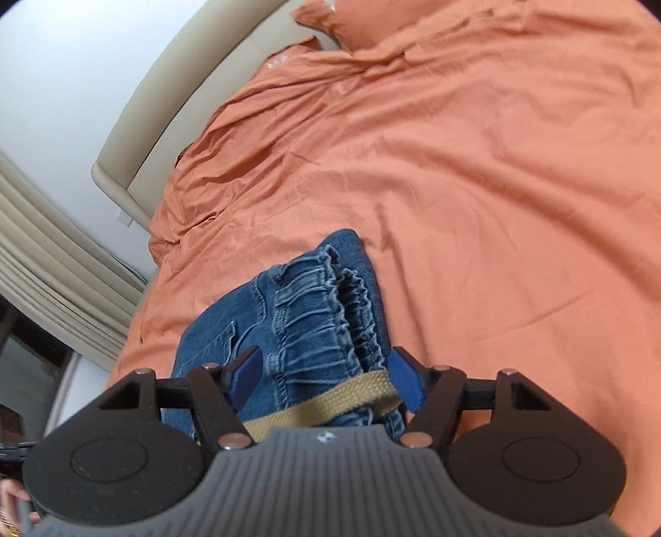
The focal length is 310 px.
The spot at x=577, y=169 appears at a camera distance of 153 millimetres.
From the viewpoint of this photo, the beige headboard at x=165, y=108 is 953 millimetres away.
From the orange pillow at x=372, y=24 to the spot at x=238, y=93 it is 409 millimetres.
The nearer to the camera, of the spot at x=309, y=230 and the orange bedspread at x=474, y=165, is the orange bedspread at x=474, y=165.
